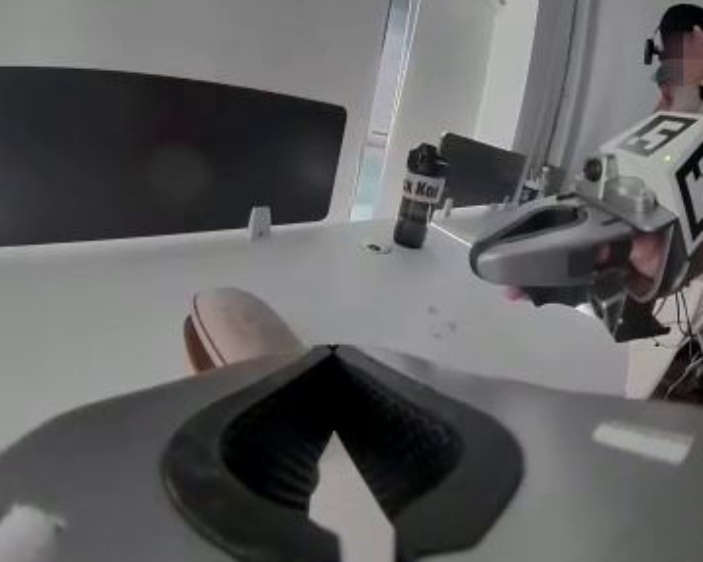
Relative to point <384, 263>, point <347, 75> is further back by 4.2 inches.
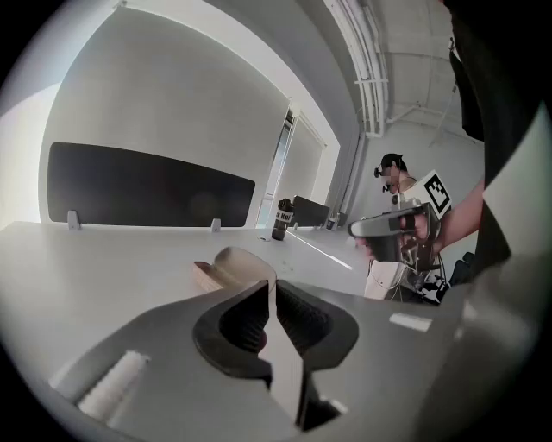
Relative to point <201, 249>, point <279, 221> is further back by 11.0 inches.
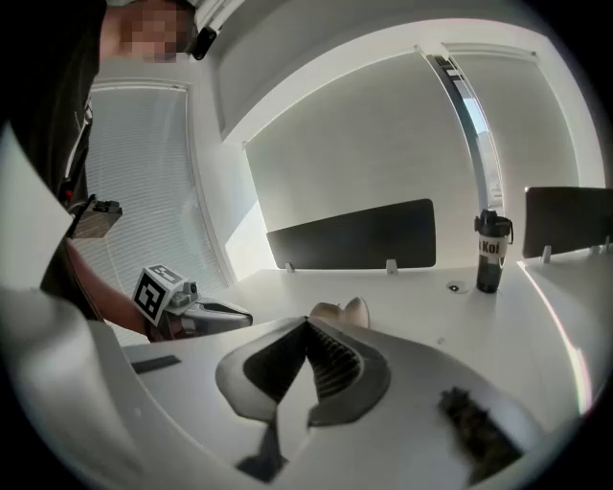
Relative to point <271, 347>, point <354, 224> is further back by 18.1 inches.
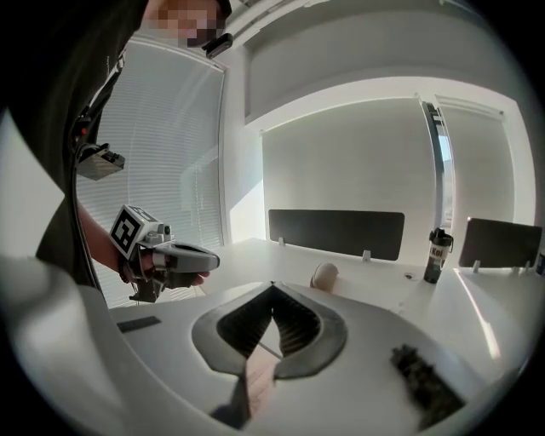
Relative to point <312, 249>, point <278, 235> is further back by 5.0 inches.
